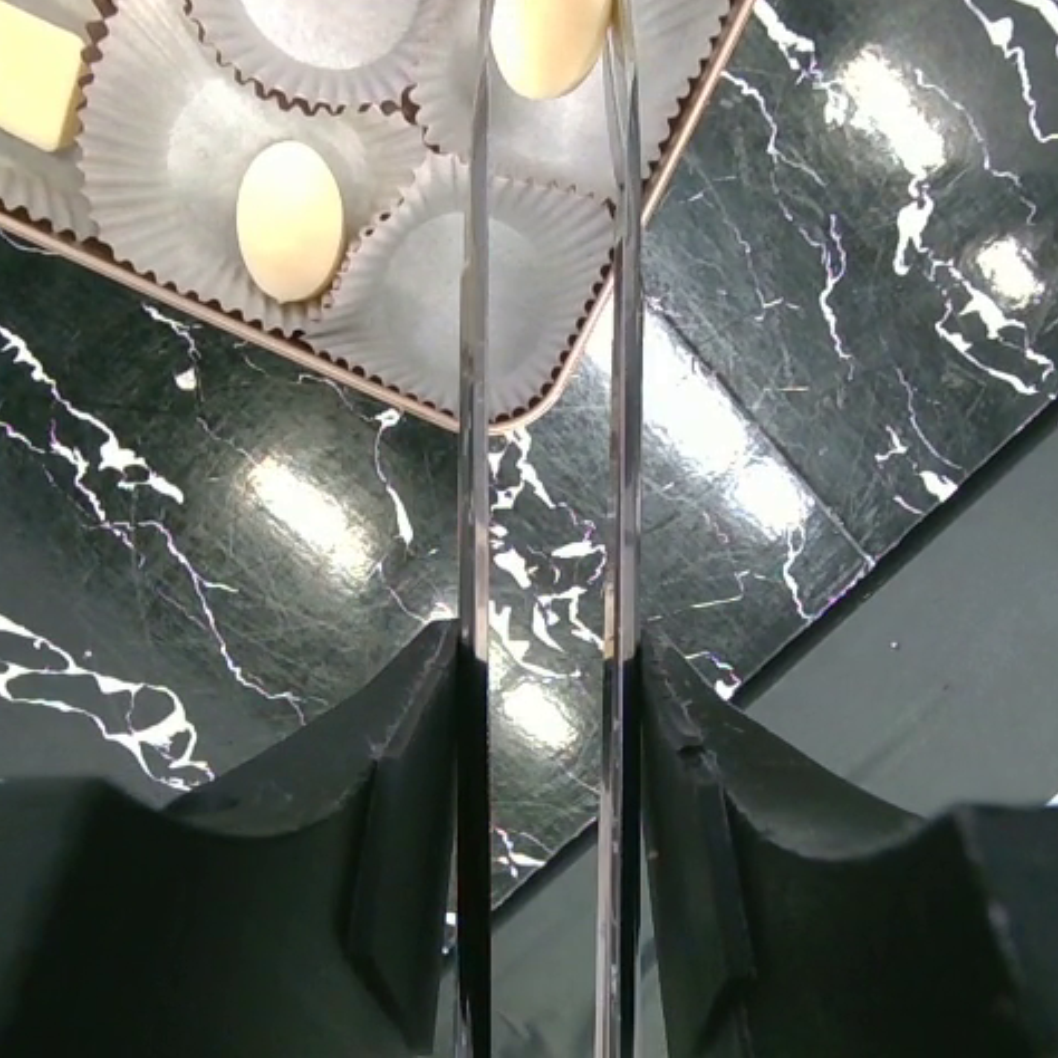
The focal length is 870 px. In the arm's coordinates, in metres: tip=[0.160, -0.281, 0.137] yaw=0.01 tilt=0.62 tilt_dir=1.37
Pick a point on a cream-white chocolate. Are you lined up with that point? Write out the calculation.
Cream-white chocolate: pixel (554, 25)
Spot straight below the gripper: (495, 493)
Error right in the image ≈ 0.003 m
Error up in the image ≈ 0.103 m
Image right, in the arm's axes = (cos(yaw), sin(yaw)) = (cos(0.01), sin(0.01)) = (1.000, 0.010)
Image up, in the arm's axes = (-sin(yaw), cos(yaw)) = (-0.010, 1.000)
Move = error right × image right + error up × image up = 0.003 × (1.000, 0.010) + 0.103 × (-0.010, 1.000) = (0.002, 0.103) m
Target = tip + move = (0.160, -0.281) + (0.002, 0.103) = (0.162, -0.178) m
Distance to move = √(0.002² + 0.103²) = 0.103 m
Lined up (within 0.02 m)? 0.103 ≥ 0.02, so no
